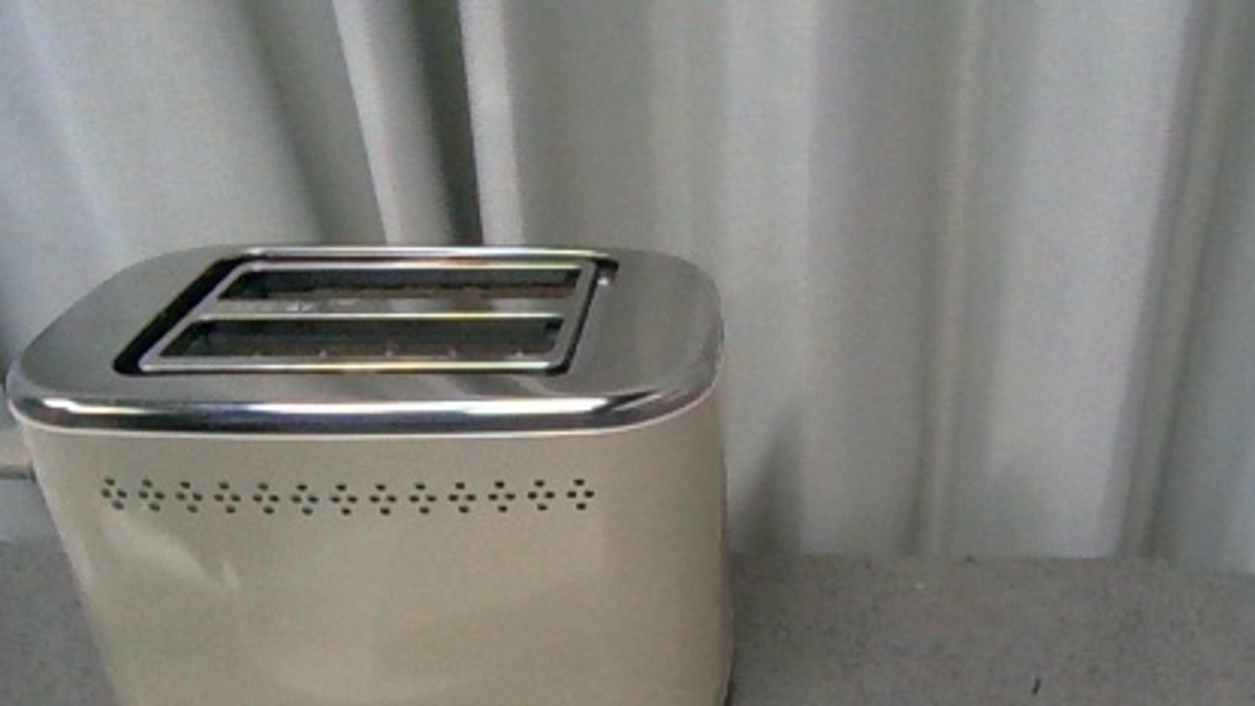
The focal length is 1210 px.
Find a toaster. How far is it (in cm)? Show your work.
Pixel: (396, 493)
Edge pixels: (58, 528), (721, 502)
Span in pixels = √((721 − 58)² + (528 − 502)²) = 664 px
Real span ≈ 23.4 cm
Depth = focal length × real span / span in pixels = 1210 × 23.4 / 664 = 42.6 cm
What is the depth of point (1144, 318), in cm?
57.4
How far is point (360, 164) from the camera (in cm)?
56.5
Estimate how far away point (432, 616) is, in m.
0.432
